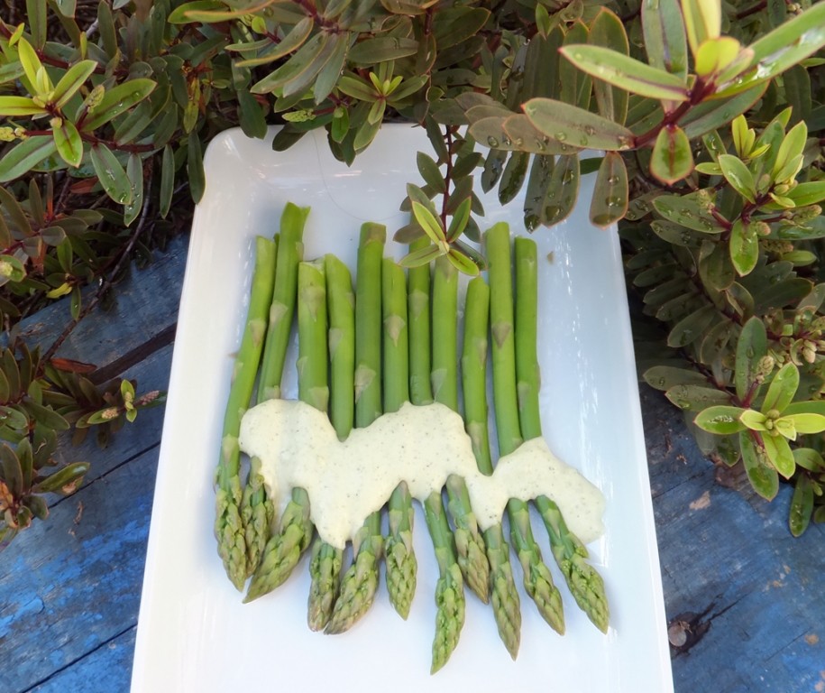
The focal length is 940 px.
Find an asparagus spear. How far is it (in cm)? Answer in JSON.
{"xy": [433, 502], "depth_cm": 39.3}
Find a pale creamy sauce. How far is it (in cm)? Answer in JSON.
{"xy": [405, 459], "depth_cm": 39.7}
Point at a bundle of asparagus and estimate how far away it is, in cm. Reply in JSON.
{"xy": [384, 377], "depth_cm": 41.0}
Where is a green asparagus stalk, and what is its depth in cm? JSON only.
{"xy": [364, 414], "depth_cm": 40.2}
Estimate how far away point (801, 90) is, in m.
0.338
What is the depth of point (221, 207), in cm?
40.9
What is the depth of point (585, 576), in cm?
37.4
